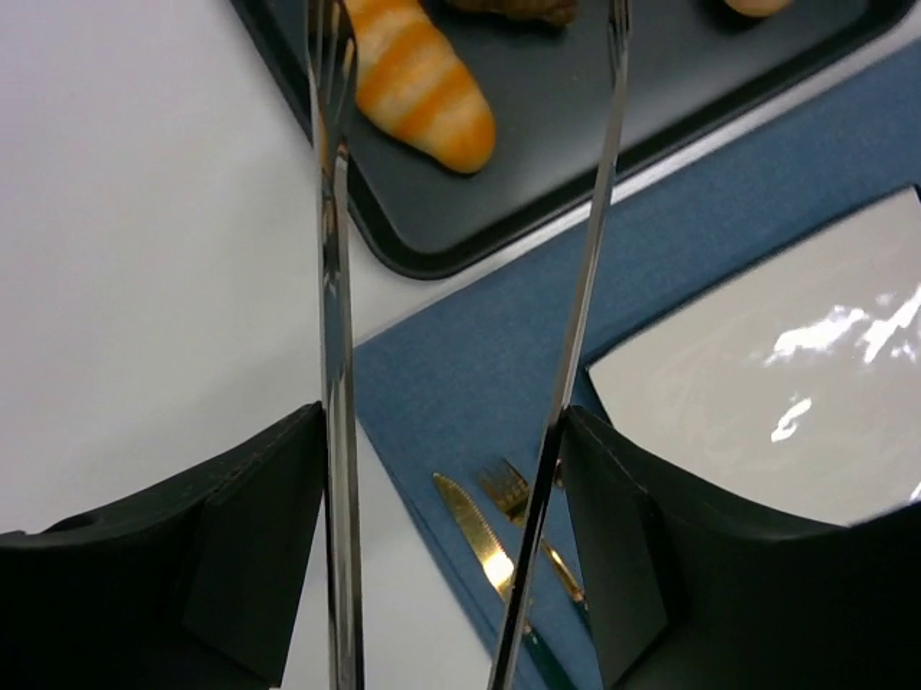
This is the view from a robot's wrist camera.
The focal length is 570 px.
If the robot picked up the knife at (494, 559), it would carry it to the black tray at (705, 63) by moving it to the right in the frame.
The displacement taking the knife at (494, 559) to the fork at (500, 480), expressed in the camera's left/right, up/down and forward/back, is 0.3 cm to the right, 5.1 cm up and 0.5 cm back.
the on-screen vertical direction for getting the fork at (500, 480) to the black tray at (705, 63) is up
